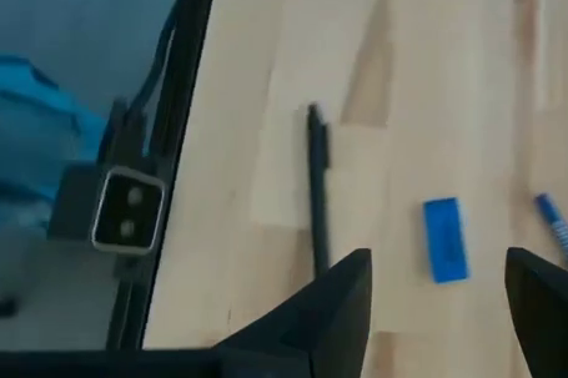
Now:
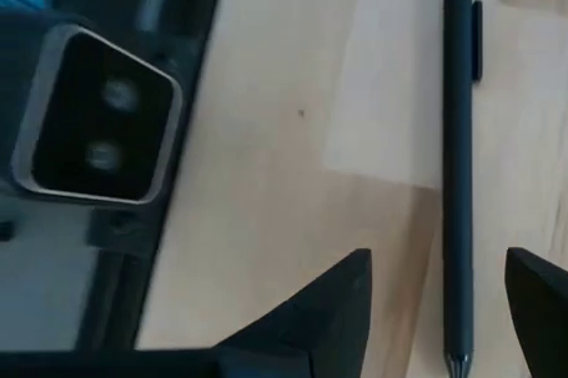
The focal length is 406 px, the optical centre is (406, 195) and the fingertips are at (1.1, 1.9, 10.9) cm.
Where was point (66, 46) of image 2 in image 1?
[108, 181]
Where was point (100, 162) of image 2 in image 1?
[125, 231]
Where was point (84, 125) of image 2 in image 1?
[118, 214]
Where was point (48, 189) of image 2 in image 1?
[102, 245]
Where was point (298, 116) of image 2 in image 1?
[232, 195]
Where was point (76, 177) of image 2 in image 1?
[115, 239]
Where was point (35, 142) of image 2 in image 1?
[96, 224]
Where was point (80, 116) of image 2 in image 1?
[116, 210]
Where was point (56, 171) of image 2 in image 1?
[106, 236]
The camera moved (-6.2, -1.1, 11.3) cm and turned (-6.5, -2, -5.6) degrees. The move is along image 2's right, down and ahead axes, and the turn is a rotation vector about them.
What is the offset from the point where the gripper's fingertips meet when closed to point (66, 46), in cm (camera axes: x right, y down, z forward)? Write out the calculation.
Same point in image 1: (108, 181)
Lens distortion: too large to triangulate
Depth ~ 9.6 cm
Right of the camera = (x - centre x) * depth / focal length = (66 - 406) * 9.6 / 406 = -8.0 cm
Down from the camera = (y - centre y) * depth / focal length = (46 - 195) * 9.6 / 406 = -3.5 cm
From the fingertips = (right, down, depth) - fingertips = (-8.0, -3.5, 9.6) - (1.1, 1.9, 10.9) = (-9.1, -5.4, -1.3) cm
Between the fingers? no
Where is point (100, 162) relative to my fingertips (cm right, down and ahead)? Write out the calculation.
Same point in image 1: (125, 231)
Lens distortion: too large to triangulate
Depth ~ 10.9 cm
Right of the camera = (x - centre x) * depth / focal length = (100 - 406) * 10.9 / 406 = -8.2 cm
Down from the camera = (y - centre y) * depth / focal length = (162 - 195) * 10.9 / 406 = -0.9 cm
From the fingertips = (right, down, depth) - fingertips = (-8.2, -0.9, 10.9) - (1.1, 1.9, 10.9) = (-9.3, -2.8, 0.0) cm
Between the fingers? no
